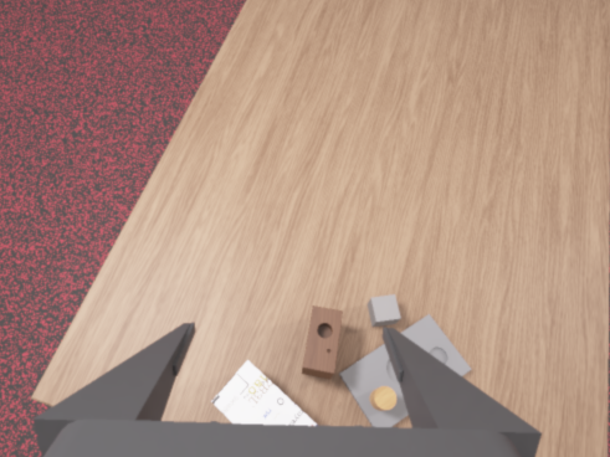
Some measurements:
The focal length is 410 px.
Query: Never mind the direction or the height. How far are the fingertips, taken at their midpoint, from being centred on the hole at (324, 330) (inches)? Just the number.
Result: 3
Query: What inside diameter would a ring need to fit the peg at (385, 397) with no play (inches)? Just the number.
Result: 1
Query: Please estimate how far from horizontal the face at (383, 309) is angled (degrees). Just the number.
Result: 0
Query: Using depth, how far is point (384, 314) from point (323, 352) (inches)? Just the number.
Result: 4
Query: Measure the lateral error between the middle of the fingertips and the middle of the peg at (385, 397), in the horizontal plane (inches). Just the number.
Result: 4
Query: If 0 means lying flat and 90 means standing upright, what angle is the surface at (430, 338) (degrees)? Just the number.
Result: 0
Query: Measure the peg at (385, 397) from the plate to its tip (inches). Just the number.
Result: 1
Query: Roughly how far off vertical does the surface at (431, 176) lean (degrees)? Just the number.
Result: 90
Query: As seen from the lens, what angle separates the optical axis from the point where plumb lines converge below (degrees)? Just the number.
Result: 26
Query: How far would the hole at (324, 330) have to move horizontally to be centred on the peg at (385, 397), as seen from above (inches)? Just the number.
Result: 4
